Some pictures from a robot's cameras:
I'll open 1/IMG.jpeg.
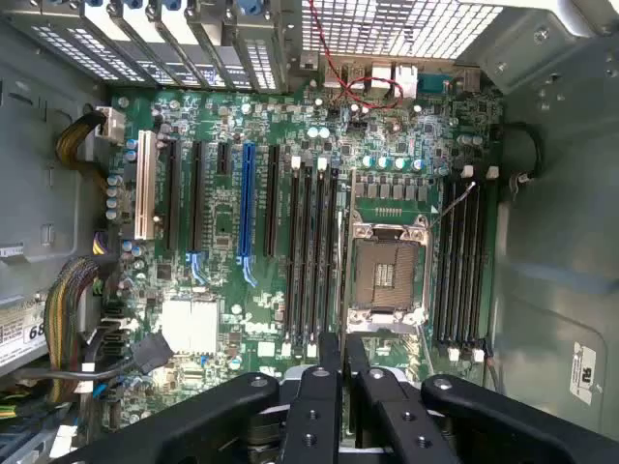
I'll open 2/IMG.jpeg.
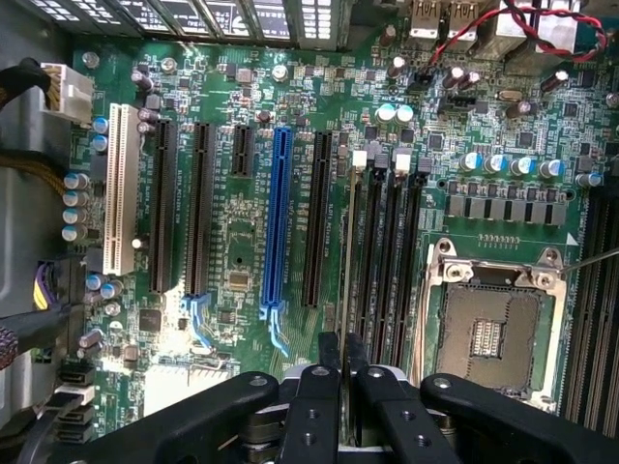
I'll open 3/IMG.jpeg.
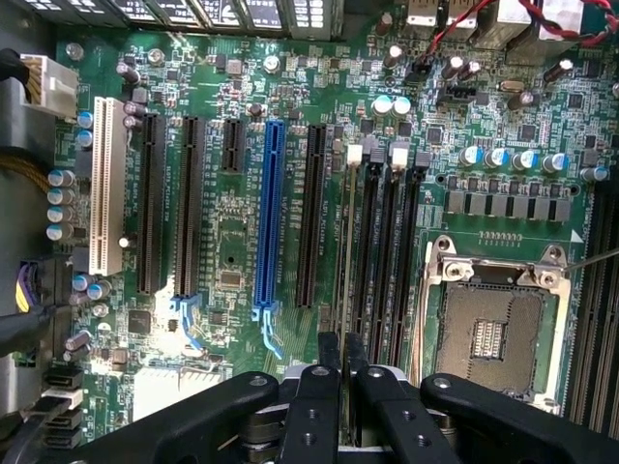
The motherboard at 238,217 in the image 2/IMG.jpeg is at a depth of 20.0 centimeters.
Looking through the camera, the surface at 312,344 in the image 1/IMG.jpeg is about 31.2 centimeters away.
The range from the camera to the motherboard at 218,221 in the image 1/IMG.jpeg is 31.0 centimeters.
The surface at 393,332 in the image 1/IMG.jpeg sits 31.4 centimeters from the camera.
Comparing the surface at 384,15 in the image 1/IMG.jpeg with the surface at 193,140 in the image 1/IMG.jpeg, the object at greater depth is the surface at 193,140 in the image 1/IMG.jpeg.
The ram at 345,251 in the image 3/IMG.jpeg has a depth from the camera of 18.6 centimeters.
